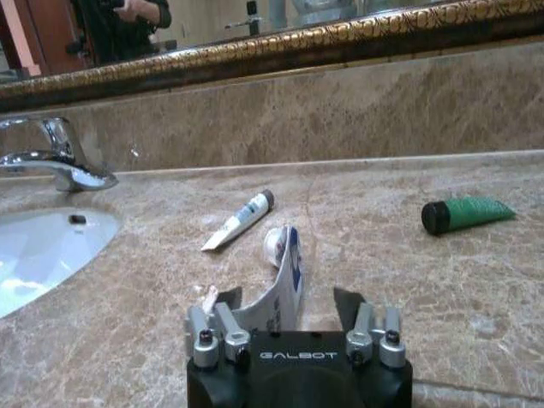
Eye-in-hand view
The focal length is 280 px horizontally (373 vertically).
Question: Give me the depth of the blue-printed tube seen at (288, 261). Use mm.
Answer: 224 millimeters.

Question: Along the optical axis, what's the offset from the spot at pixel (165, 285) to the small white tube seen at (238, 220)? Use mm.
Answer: 56 millimeters.

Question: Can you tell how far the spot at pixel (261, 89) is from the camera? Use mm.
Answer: 523 millimeters.

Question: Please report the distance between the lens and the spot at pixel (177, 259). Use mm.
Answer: 331 millimeters.

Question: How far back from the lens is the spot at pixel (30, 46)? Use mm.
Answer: 2094 millimeters.

